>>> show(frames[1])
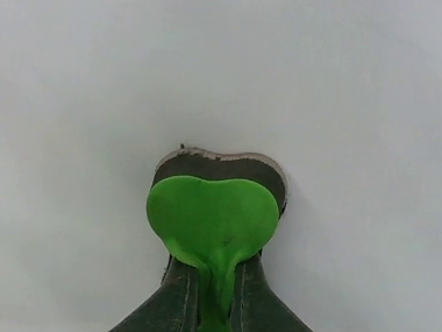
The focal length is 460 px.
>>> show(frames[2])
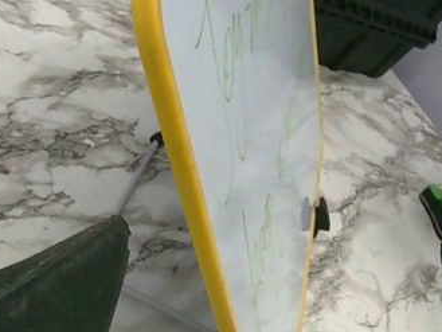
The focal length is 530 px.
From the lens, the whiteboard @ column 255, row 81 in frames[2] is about 24 cm away.
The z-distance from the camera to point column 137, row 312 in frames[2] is 33 cm.
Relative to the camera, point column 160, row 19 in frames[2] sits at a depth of 13 cm.
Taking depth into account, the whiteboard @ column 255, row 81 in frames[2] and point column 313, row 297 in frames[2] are 24 cm apart.
